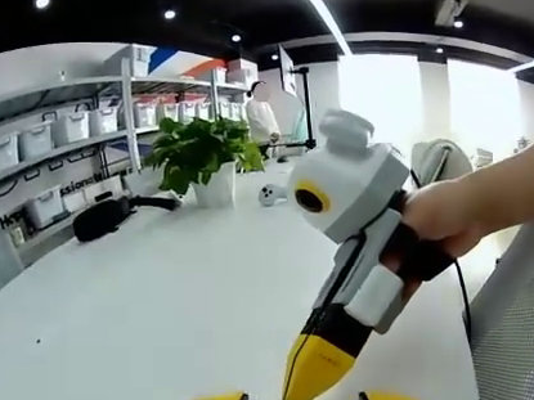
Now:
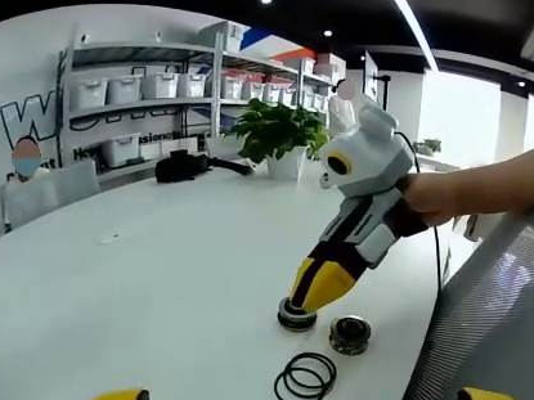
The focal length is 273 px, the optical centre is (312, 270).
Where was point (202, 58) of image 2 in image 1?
[112, 89]
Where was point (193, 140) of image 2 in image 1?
[116, 179]
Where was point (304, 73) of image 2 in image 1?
[217, 84]
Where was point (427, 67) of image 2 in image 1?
[341, 53]
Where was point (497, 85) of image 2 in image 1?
[413, 56]
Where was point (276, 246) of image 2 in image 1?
[232, 317]
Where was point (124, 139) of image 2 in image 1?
[45, 195]
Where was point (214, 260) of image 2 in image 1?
[157, 365]
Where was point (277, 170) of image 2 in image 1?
[207, 196]
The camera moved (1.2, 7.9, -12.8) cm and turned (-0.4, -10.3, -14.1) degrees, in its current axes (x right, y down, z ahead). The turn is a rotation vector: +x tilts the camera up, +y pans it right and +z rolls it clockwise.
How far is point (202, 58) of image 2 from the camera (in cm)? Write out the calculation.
Same point in image 1: (112, 89)
Lens distortion: too large to triangulate
Depth ~ 205.8 cm
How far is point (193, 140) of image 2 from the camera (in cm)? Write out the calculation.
Same point in image 1: (116, 179)
Lens distortion: too large to triangulate
Depth ~ 245.6 cm
